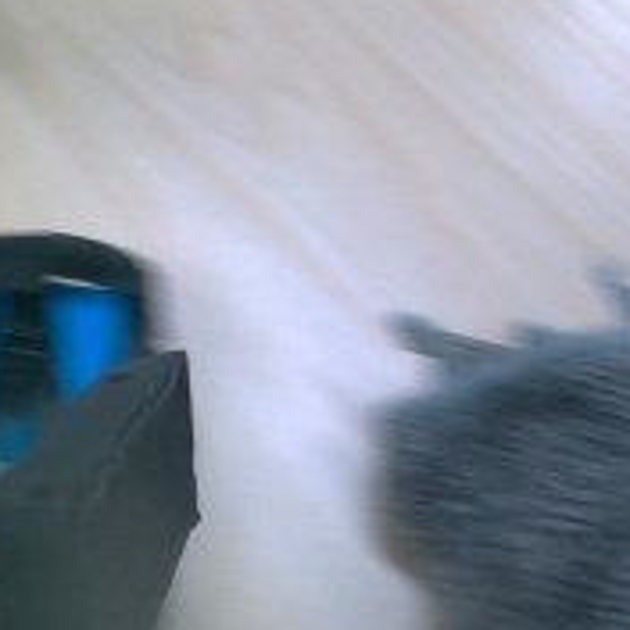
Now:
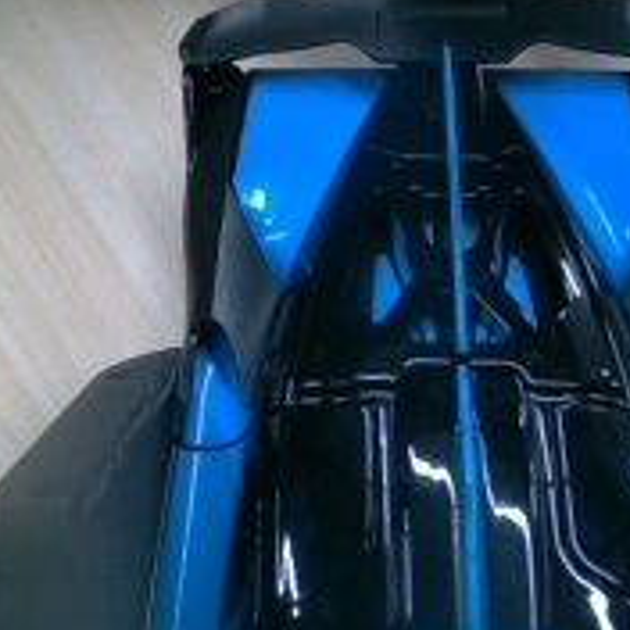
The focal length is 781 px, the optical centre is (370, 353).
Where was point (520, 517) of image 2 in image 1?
out of view
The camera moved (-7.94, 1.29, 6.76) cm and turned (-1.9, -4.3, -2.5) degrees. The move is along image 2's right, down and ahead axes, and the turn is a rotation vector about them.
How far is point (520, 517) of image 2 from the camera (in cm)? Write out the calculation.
Match in image 1: out of view, so can't triangulate
Depth by eye ~ 7.2 cm
